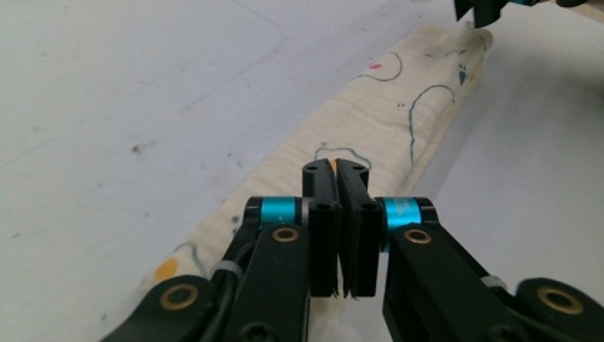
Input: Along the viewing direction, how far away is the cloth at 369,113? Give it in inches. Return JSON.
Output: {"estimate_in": 7.6}
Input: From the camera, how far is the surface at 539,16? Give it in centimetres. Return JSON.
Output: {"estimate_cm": 36.6}
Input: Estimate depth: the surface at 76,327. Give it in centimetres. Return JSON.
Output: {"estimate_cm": 12.3}
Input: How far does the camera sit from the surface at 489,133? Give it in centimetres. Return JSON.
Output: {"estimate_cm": 23.0}
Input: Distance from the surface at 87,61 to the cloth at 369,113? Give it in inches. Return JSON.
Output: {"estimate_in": 7.7}
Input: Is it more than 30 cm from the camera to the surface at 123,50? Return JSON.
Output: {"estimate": false}
